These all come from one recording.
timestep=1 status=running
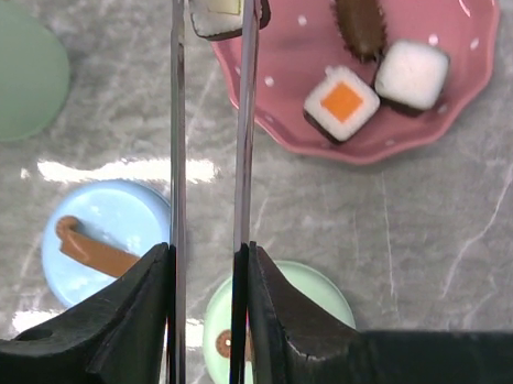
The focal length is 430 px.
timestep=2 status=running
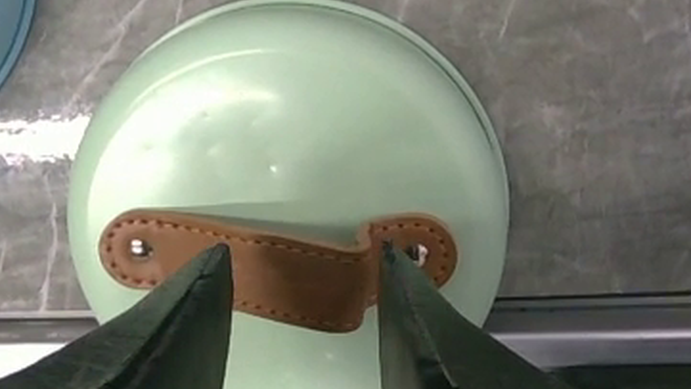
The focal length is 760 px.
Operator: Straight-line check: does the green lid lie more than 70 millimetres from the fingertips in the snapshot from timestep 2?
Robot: nope
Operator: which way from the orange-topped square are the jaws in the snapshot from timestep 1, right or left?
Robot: left
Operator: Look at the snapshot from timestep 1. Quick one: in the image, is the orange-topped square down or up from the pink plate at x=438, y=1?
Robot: down
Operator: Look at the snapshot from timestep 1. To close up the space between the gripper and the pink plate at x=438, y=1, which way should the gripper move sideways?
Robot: right
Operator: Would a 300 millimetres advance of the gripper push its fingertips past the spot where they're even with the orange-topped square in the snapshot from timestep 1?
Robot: yep
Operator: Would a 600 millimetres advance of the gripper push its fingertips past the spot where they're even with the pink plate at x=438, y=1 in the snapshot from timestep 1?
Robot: yep
